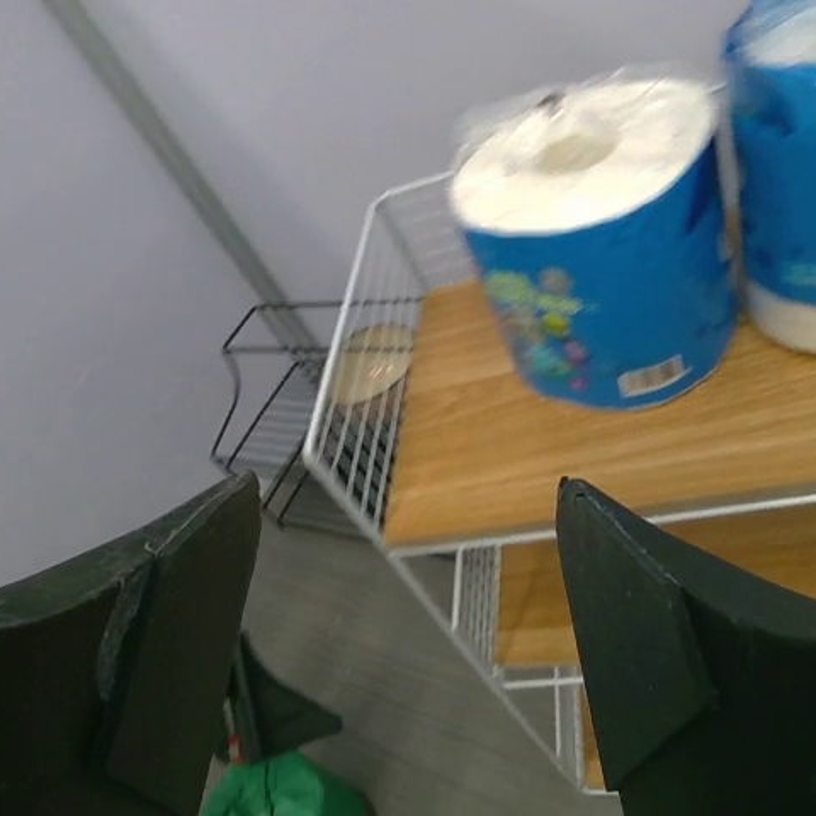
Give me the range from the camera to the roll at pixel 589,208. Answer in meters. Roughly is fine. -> The depth is 0.23 m.
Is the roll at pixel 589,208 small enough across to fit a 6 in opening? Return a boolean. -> true
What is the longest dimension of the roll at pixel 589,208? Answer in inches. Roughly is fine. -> around 5 in
